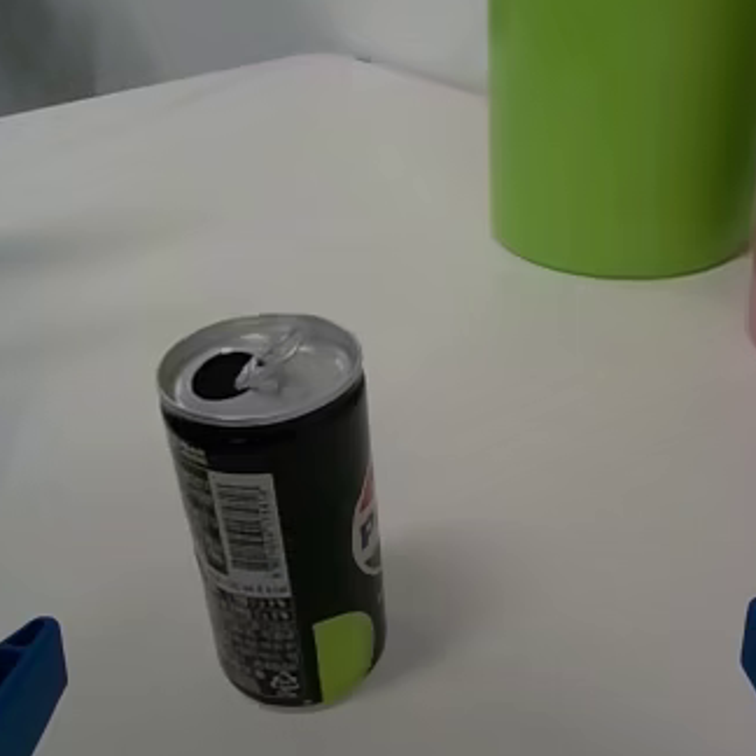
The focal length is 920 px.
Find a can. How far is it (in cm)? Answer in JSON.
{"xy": [269, 449], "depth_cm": 21.7}
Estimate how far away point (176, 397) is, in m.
0.223
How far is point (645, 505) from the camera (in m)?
0.336
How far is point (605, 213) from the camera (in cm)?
47.8
